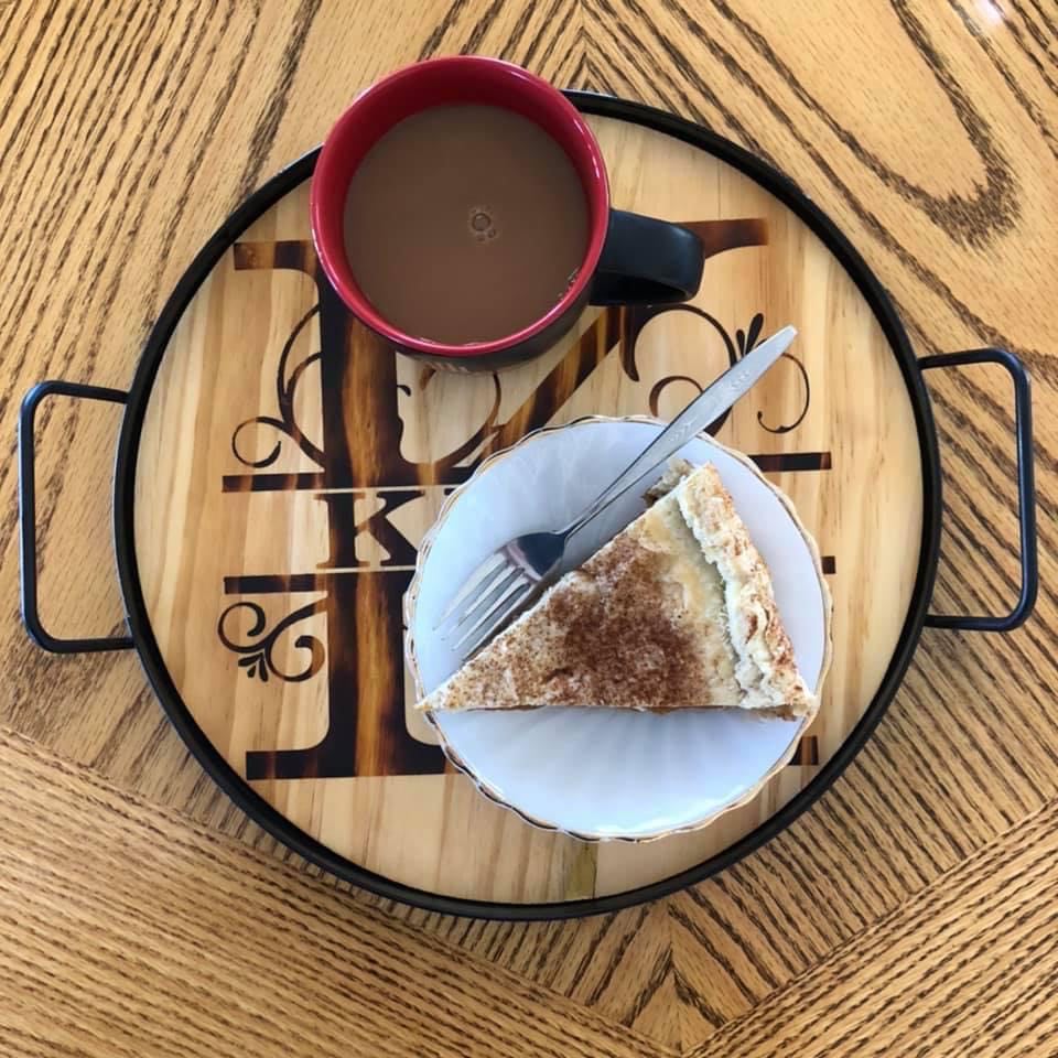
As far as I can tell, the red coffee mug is 507 mm from the camera.
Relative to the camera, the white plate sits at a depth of 556 mm.
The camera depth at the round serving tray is 576 mm.
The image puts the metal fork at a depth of 556 mm.
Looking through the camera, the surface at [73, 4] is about 610 mm away.
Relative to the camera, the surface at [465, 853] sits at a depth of 569 mm.
